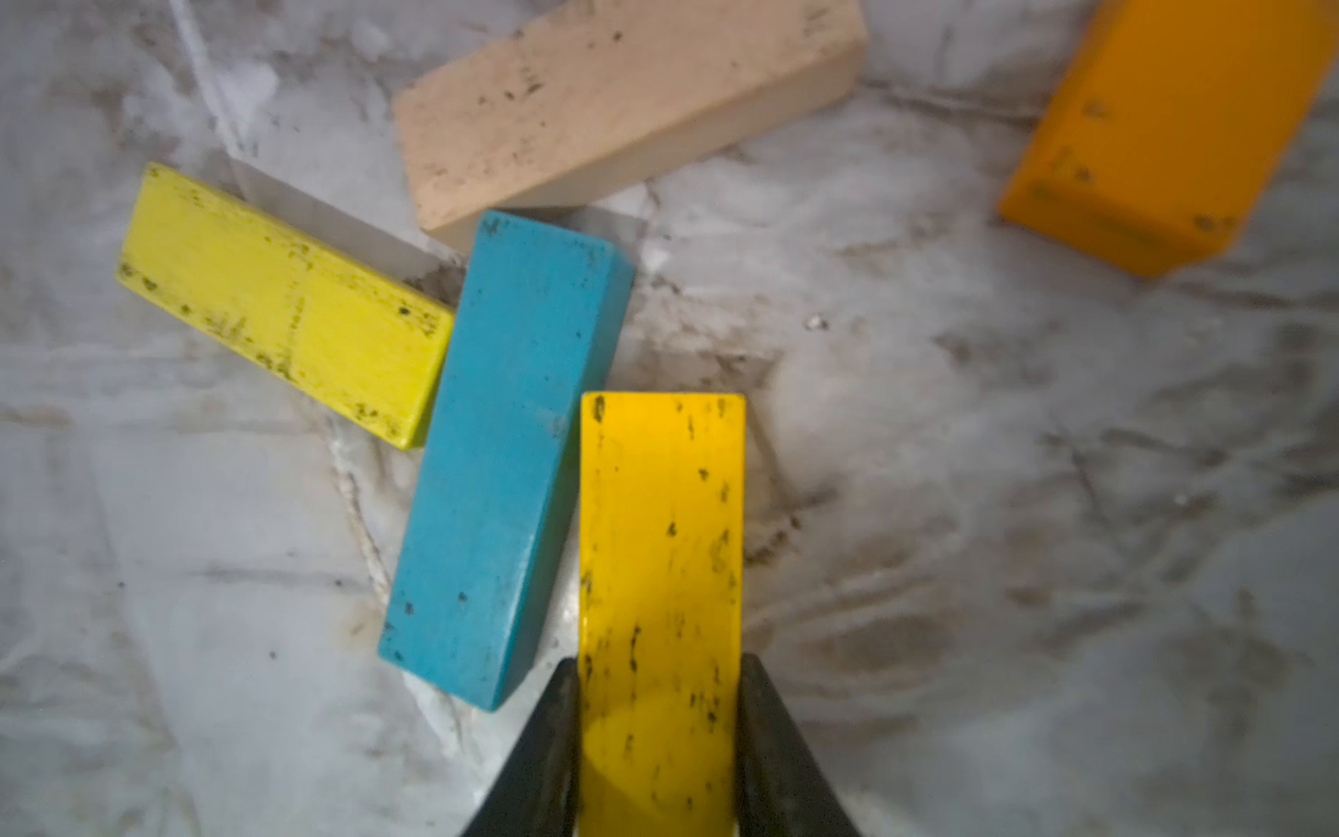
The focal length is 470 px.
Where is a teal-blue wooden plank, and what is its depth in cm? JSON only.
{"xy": [508, 449], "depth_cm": 9.3}
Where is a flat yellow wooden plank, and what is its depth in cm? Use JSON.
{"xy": [662, 522], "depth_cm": 8.2}
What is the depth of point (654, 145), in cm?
9.1
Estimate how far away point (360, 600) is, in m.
0.117
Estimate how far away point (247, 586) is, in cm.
12.4
